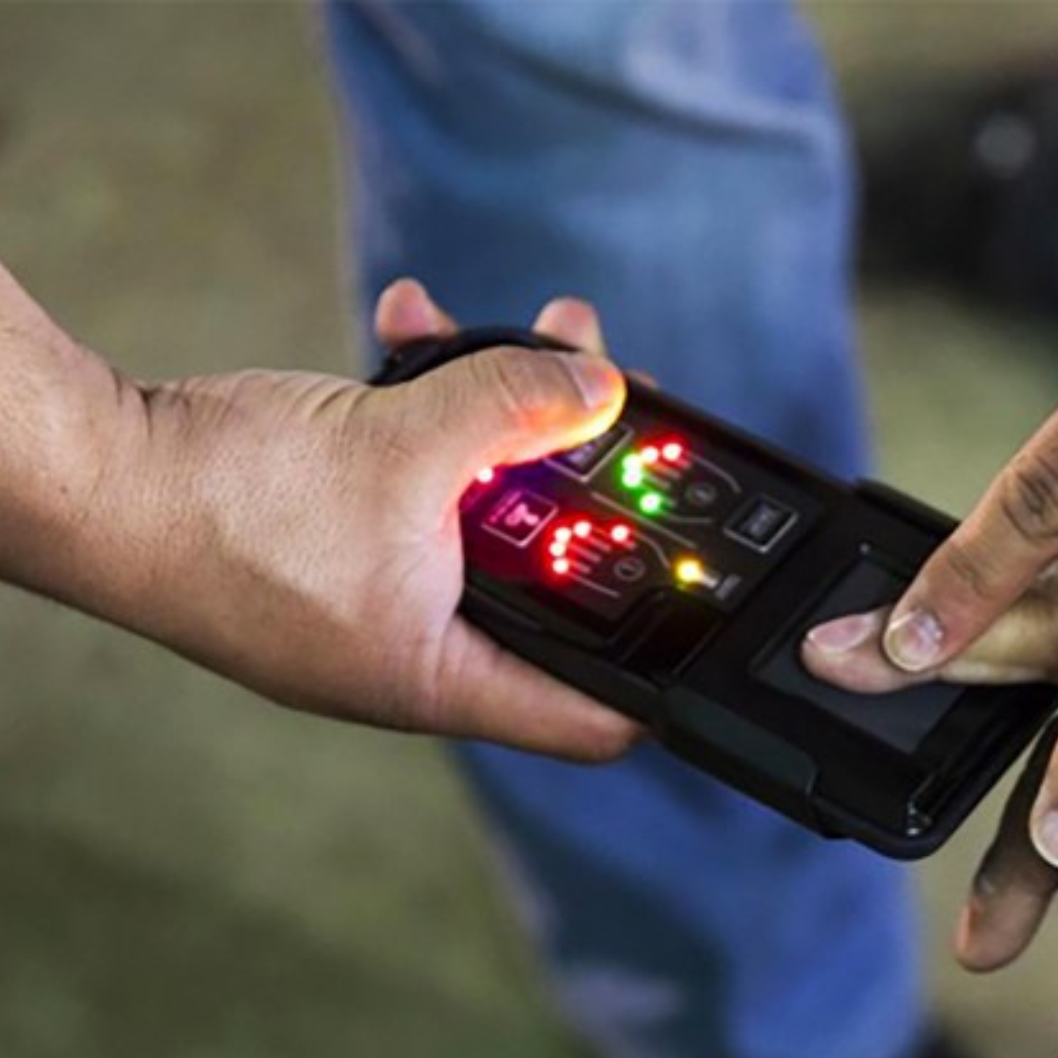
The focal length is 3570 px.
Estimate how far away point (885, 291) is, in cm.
145.7
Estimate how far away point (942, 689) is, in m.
0.83
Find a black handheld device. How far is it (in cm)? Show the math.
Pixel: (730, 610)
Edges: (383, 365), (990, 789)
Span in pixels = √((990 − 383)² + (789 − 365)²) = 740 px
True span ≈ 17.4 cm
Distance = focal length × true span / span in pixels = 3570 × 17.4 / 740 = 83.9 cm
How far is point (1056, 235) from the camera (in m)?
1.41
